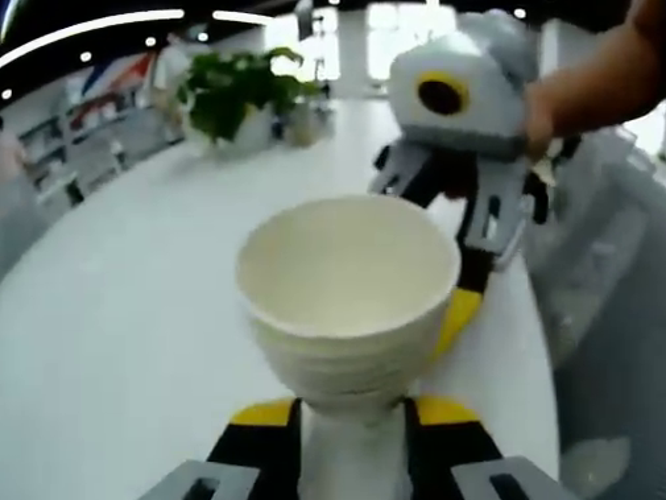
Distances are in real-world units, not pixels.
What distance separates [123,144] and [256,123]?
2.55 meters

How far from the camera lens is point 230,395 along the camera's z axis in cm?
16.8

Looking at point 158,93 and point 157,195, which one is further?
point 158,93

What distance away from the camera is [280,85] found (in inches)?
22.70

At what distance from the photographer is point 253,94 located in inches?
22.22

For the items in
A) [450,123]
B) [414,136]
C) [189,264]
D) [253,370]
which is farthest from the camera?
[189,264]

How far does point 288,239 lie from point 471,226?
9.5 centimetres

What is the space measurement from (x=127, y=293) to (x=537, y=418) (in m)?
0.41

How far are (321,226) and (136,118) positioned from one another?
499.1 cm

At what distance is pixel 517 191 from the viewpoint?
128mm

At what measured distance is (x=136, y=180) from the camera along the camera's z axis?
27.46 inches

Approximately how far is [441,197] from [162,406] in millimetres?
420

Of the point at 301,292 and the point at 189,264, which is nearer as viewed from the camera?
the point at 301,292

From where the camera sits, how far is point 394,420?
14.7cm

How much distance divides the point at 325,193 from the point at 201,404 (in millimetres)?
334

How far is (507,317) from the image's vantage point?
204mm

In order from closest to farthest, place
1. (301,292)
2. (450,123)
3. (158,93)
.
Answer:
(301,292) → (450,123) → (158,93)

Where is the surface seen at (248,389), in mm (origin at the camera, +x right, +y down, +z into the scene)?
(-60, 95, 172)

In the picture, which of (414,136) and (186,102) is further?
(186,102)

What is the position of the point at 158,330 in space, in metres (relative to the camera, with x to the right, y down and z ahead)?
(-0.165, 0.070, 0.219)

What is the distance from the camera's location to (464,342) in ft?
0.62

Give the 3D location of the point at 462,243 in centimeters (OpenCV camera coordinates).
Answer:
(6.7, -0.5, 13.6)

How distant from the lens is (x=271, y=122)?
68.2 cm
